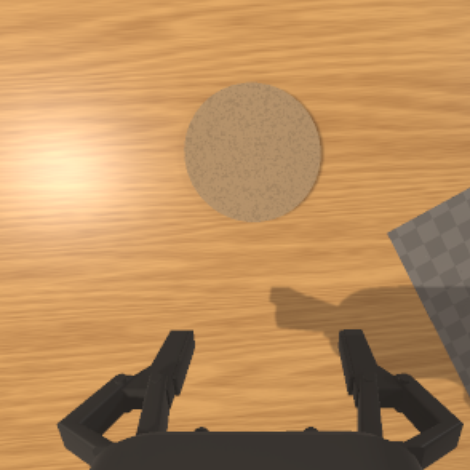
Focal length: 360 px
Prompt: how much the gripper must go left-right, up-down and front-back for touching the coaster at (251, 152) (centimetres)? No need to be exact.
Response: Roughly 1 centimeter to the left, 8 centimeters up and 10 centimeters forward.

Prompt: How far does the arm still need to advance before the fingertips are even with the spot at (307, 355) (centimetres)? No need to be exact.
Response: Approximately 7 centimeters.

Prompt: left/right + up/down from the tool axis to the spot at (307, 355)
Give it in centimetres. No need to be exact.
Response: Slide 3 centimeters to the right and 7 centimeters down.

